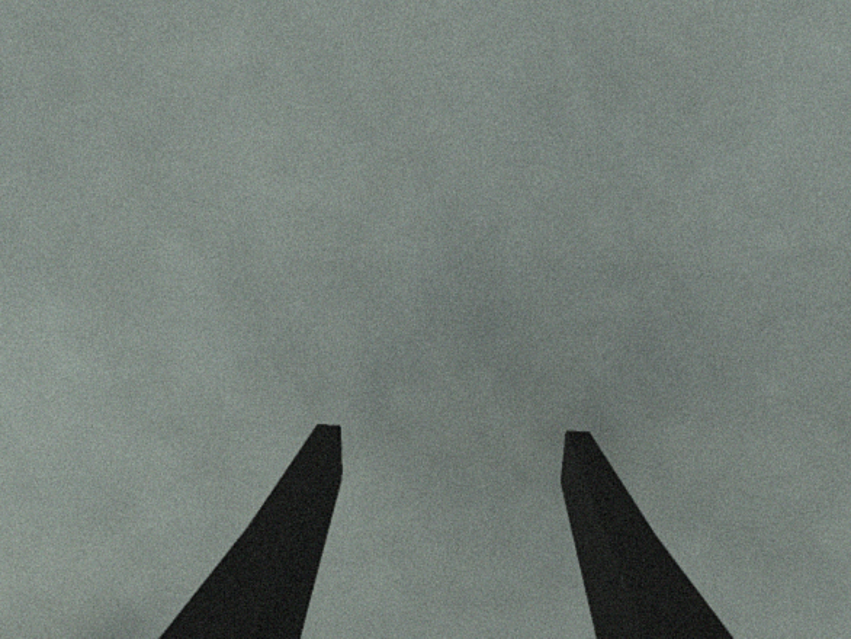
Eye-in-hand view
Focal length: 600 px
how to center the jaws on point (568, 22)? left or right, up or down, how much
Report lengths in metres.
Right: 0.019 m / up: 0.072 m
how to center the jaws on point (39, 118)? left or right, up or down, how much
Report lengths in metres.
Left: 0.077 m / up: 0.057 m
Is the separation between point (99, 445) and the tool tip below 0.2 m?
Yes
